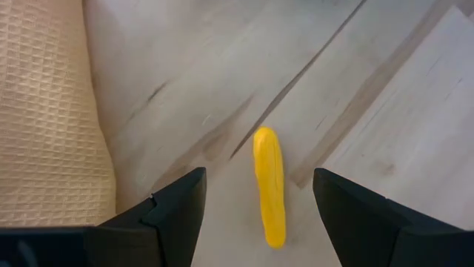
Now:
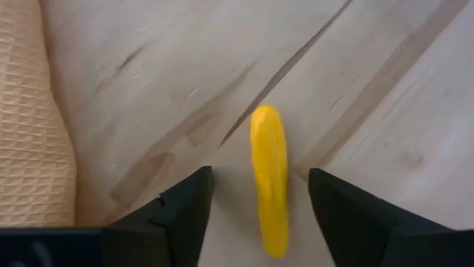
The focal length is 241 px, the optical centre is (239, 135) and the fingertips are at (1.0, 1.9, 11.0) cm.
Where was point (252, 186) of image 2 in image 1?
[256, 192]
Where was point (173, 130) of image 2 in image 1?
[191, 148]
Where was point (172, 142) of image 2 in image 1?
[190, 157]
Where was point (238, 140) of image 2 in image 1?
[244, 154]
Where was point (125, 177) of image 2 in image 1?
[153, 187]
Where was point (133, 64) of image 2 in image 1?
[159, 96]
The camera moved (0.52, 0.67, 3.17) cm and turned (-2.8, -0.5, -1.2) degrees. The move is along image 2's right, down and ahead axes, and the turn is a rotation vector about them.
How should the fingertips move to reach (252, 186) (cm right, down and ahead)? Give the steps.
Match in image 1: (256, 192)
Lens distortion: small
Corrected for the turn = (256, 192) rotated by (2.8, 0.5, 1.2) degrees = (257, 180)
Parallax in y = 180 − 186 = -6 px, too small to triangulate
Depth ≈ 11.9 cm
Right of the camera = (x − centre x) × depth ÷ focal length = (252 − 239) × 11.9 ÷ 241 = 0.6 cm
Down from the camera = (y − centre y) × depth ÷ focal length = (186 − 135) × 11.9 ÷ 241 = 2.5 cm
Offset = (right, down, depth) − fingertips = (0.6, 2.5, 11.9) − (1.0, 1.9, 11.0) = (-0.4, 0.6, 0.9) cm
Between the fingers? maybe
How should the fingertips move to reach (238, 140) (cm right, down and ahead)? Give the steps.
Match in image 1: (244, 154)
Lens distortion: small
Corrected for the turn = (244, 154) rotated by (2.8, 0.5, 1.2) degrees = (246, 142)
Parallax in x = 246 − 238 = 8 px, too small to triangulate
Depth ≈ 11.8 cm
Right of the camera = (x − centre x) × depth ÷ focal length = (238 − 239) × 11.8 ÷ 241 = 0.0 cm
Down from the camera = (y − centre y) × depth ÷ focal length = (140 − 135) × 11.8 ÷ 241 = 0.2 cm
Offset = (right, down, depth) − fingertips = (0.0, 0.2, 11.8) − (1.0, 1.9, 11.0) = (-1.0, -1.7, 0.8) cm
Between the fingers? maybe
